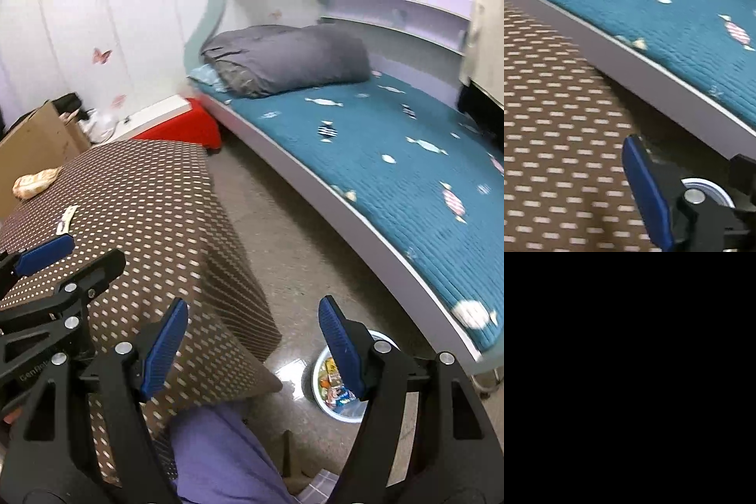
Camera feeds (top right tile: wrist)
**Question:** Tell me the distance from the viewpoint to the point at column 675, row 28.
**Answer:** Around 72.7 cm.

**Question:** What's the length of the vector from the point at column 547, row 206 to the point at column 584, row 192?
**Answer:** Around 2.5 cm.

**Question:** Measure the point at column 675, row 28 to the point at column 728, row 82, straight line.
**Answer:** Around 21.3 cm.

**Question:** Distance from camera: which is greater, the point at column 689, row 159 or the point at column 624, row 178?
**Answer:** The point at column 689, row 159.

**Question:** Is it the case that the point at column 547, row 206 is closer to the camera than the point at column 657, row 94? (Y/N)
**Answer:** Y.

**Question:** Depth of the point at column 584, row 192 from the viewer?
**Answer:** Around 17.3 cm.

